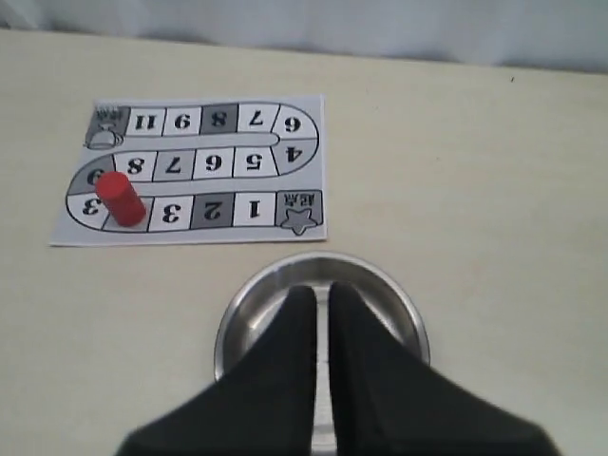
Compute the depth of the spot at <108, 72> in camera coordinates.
Approximately 649 mm.
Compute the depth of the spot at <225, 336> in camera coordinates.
Approximately 401 mm.
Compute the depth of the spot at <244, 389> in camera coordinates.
Approximately 69 mm.
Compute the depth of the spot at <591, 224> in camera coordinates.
Approximately 496 mm.
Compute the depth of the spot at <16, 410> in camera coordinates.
Approximately 415 mm.
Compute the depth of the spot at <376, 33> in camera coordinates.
Approximately 618 mm.
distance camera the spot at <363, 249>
Approximately 490 mm.
